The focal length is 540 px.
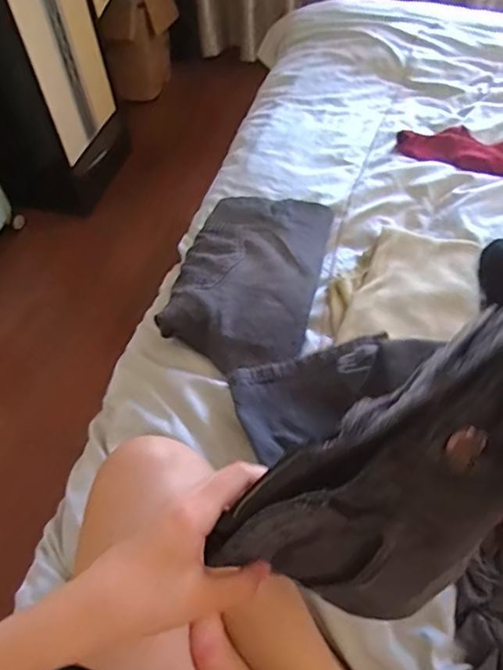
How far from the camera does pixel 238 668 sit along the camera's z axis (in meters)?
0.480

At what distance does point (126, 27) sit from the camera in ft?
5.673

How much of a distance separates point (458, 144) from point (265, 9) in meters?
1.355

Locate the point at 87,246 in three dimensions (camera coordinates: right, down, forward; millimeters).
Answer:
(-467, -253, 1538)

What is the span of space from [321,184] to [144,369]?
0.406 m

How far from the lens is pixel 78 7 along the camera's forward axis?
4.586 ft

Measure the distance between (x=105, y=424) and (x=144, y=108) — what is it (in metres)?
1.611

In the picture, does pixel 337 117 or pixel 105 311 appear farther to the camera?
pixel 105 311

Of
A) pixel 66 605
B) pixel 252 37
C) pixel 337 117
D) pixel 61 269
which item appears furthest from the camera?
pixel 252 37

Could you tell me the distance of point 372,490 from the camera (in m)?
0.261

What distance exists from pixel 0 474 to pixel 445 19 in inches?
54.35

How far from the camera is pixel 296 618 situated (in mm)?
500

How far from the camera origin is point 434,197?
831 mm

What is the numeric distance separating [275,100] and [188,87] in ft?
3.741

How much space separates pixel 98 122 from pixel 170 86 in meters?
0.589

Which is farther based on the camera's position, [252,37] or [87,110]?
[252,37]

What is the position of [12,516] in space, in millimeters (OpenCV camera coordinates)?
(-540, 410, 1217)

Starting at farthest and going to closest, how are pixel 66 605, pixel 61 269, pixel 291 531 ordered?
pixel 61 269, pixel 291 531, pixel 66 605

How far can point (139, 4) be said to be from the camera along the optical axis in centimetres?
173.9

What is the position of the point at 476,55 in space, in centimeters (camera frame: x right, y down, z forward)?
(43.8, -54.4, 104.8)

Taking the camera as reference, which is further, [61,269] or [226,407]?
[61,269]

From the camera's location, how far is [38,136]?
142.3 cm

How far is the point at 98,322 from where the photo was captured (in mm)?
1389
